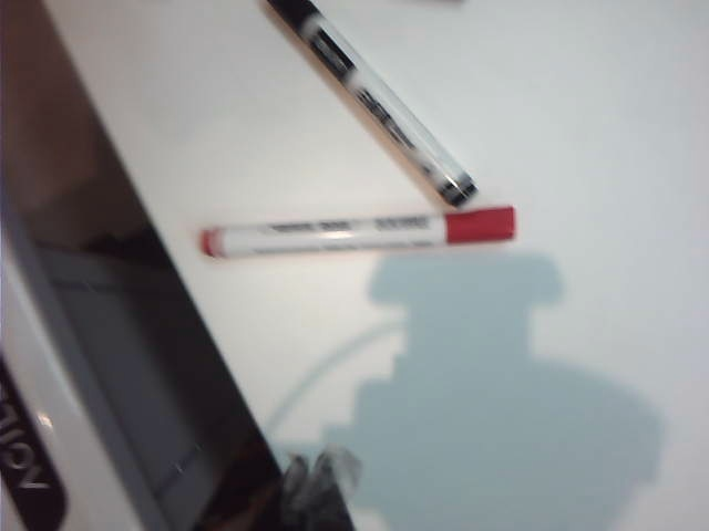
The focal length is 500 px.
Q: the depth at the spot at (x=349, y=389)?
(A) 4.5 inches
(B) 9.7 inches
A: B
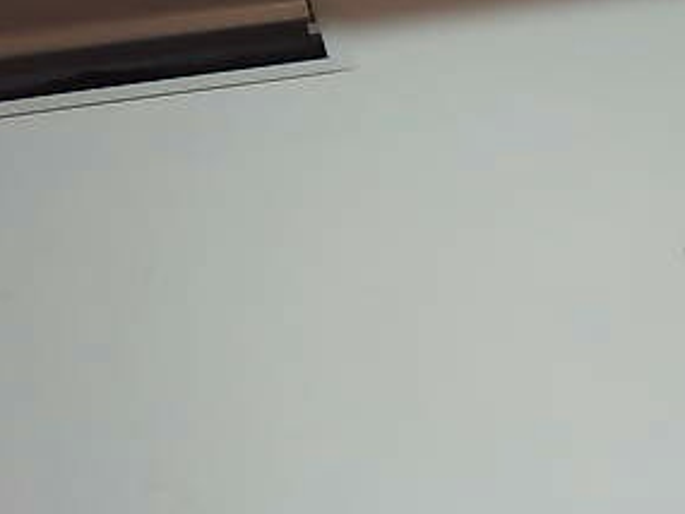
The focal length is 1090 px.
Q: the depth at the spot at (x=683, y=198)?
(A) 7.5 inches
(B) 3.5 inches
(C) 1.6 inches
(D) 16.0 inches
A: D
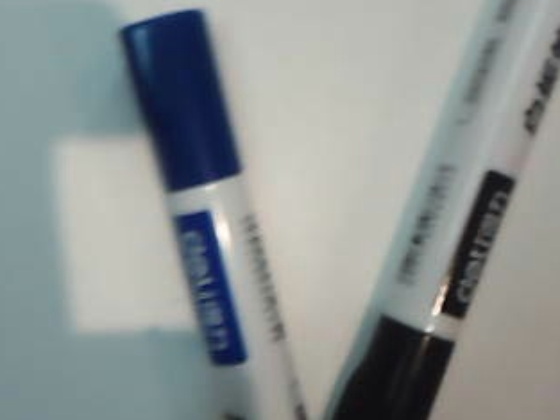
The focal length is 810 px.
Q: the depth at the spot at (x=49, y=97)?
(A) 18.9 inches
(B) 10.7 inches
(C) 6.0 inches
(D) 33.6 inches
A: C
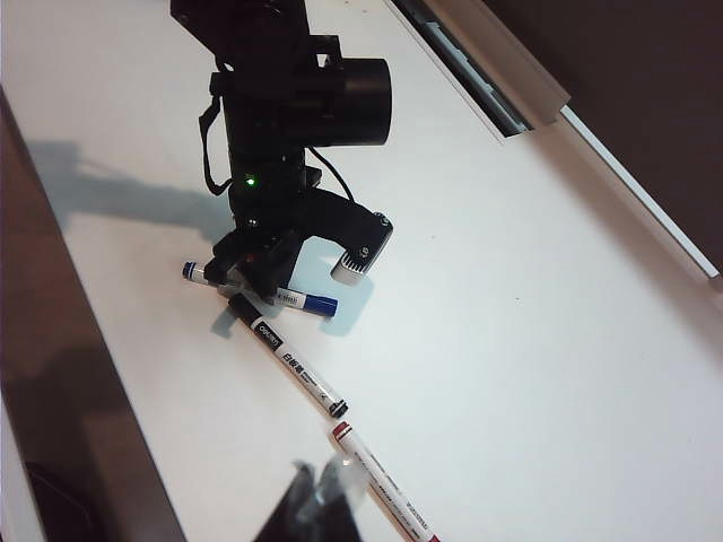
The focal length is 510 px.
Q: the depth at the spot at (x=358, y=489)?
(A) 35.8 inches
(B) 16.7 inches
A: B
